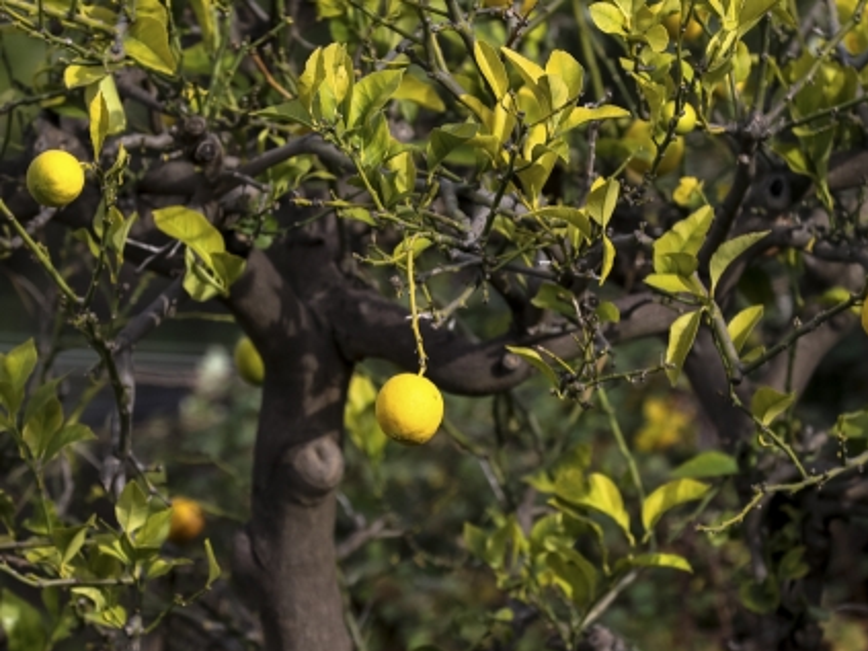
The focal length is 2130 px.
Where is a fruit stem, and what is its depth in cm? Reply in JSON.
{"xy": [413, 307], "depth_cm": 175.4}
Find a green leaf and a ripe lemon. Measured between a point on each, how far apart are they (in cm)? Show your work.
Green leaf: pixel (99, 122), depth ~ 194.2 cm
Ripe lemon: pixel (409, 409), depth ~ 182.1 cm
Difference across the image ~ 38.8 cm
Depth difference = 194.2 - 182.1 = 12.1 cm
Straight-line distance = sqrt(difference across the image**2 + depth difference**2) = sqrt(38.8**2 + 12.1**2) = 40.6 cm
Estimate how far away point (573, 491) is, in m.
2.316
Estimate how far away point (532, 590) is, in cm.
240.9
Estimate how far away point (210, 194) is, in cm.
210.7
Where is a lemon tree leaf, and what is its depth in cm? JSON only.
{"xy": [682, 341], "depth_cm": 189.0}
